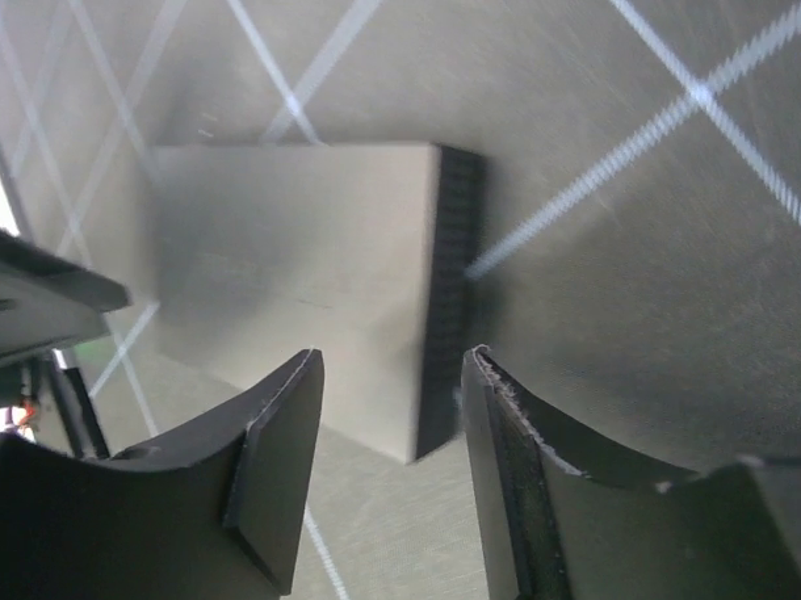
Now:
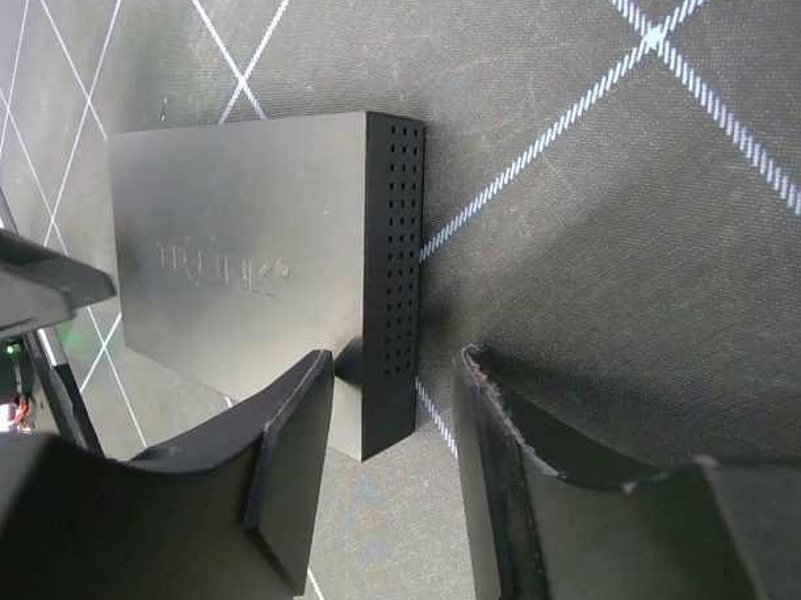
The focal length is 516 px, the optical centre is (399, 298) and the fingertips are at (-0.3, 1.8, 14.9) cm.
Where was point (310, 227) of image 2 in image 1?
[367, 245]
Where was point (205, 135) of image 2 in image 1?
[261, 155]
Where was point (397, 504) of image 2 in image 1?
[432, 508]
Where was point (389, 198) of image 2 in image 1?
[445, 222]
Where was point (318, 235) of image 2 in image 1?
[374, 253]
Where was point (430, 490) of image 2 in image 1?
[467, 494]
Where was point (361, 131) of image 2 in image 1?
[424, 161]
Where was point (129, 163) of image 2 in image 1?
[174, 176]
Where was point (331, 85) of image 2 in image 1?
[388, 116]
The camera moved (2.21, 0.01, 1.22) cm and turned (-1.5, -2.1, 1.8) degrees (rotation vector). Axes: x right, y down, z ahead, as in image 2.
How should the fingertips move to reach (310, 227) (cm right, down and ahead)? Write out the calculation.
In image 1: (367, 245)
Lens distortion: small
Corrected for the turn = (367, 245) rotated by (1.5, 2.1, -1.8) degrees = (384, 232)
Shift in x = 384 - 310 = 74 px
Pixels from centre = 384 - 399 = -15 px
Depth = (focal length * move right - pixels from centre * move ahead) / shift = (516 * 2.21 - (-15) * 1.22) / 74 = (1140.36 - (-18.3)) / 74 = 1158.66 / 74 = 15.7 cm
Right of the camera = (x - centre x) * depth / focal length = (310 - 399) * 15.7 / 516 = -2.7 cm
Down from the camera = (y - centre y) * depth / focal length = (227 - 298) * 15.7 / 516 = -2.2 cm
From the fingertips = (right, down, depth) - fingertips = (-2.7, -2.2, 15.7) - (-0.3, 1.8, 14.9) = (-2.4, -4.0, 0.8) cm
Between the fingers? no
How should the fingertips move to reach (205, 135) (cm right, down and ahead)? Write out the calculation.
In image 1: (261, 155)
Lens distortion: small
Corrected for the turn = (261, 155) rotated by (1.5, 2.1, -1.8) degrees = (276, 146)
Shift in x = 276 - 205 = 71 px
Pixels from centre = 276 - 399 = -123 px
Depth = (focal length * move right - pixels from centre * move ahead) / shift = (516 * 2.21 - (-123) * 1.22) / 71 = (1140.36 - (-150.06)) / 71 = 1290.42 / 71 = 18.2 cm
Right of the camera = (x - centre x) * depth / focal length = (205 - 399) * 18.2 / 516 = -6.8 cm
Down from the camera = (y - centre y) * depth / focal length = (135 - 298) * 18.2 / 516 = -5.7 cm
From the fingertips = (right, down, depth) - fingertips = (-6.8, -5.7, 18.2) - (-0.3, 1.8, 14.9) = (-6.5, -7.5, 3.3) cm
Between the fingers? no
